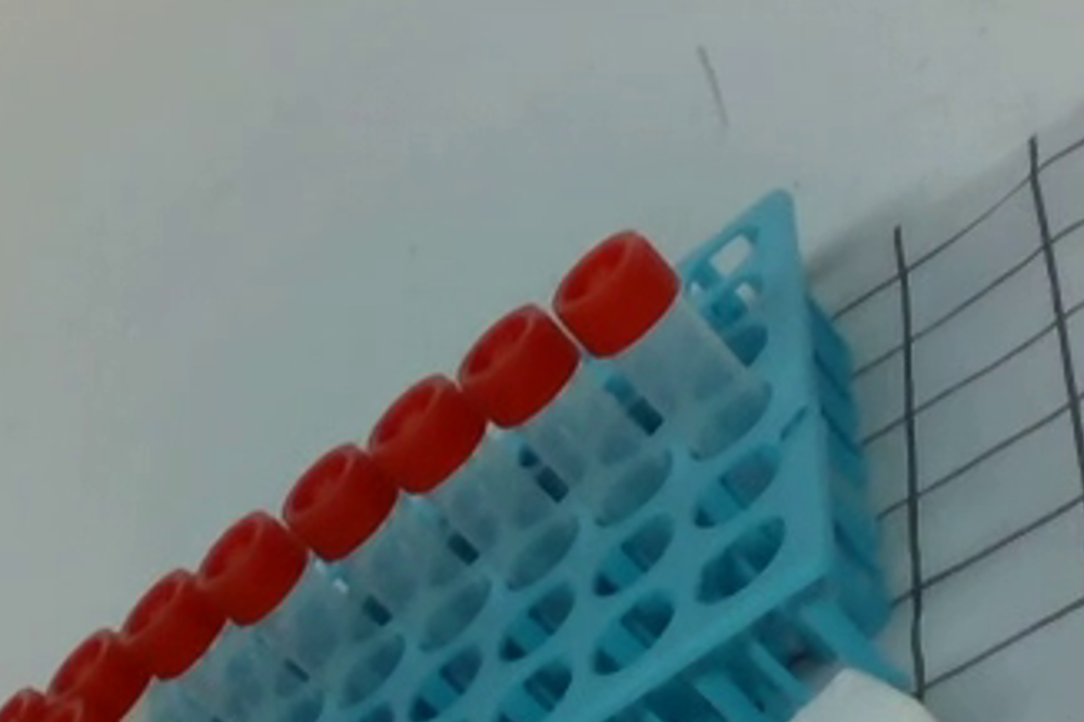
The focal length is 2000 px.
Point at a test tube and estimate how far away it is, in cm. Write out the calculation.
Position in the image: (623, 304)
Edges: (581, 259), (751, 428)
Span in pixels = sqrt((751 - 581)**2 + (428 - 259)**2) = 240 px
True span ~ 5.7 cm
Depth = focal length * true span / span in pixels = 2000 * 5.7 / 240 = 47.5 cm
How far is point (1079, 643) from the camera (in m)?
0.418
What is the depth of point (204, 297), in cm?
64.5
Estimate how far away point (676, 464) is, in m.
0.484
